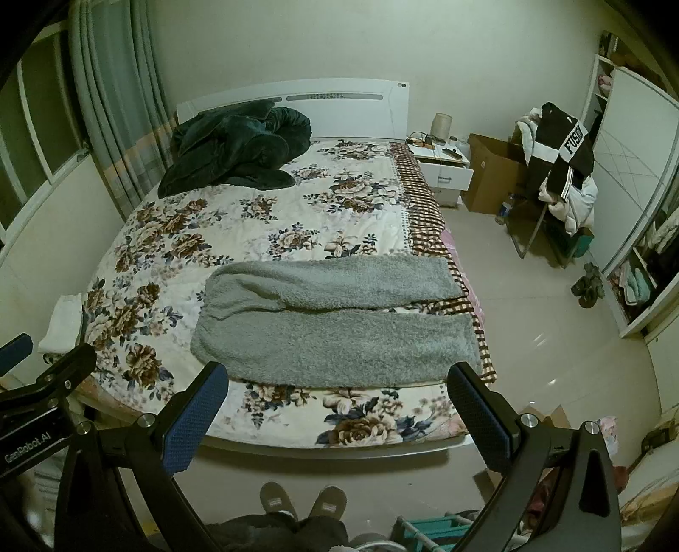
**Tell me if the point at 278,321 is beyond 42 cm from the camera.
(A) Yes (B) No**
(A) Yes

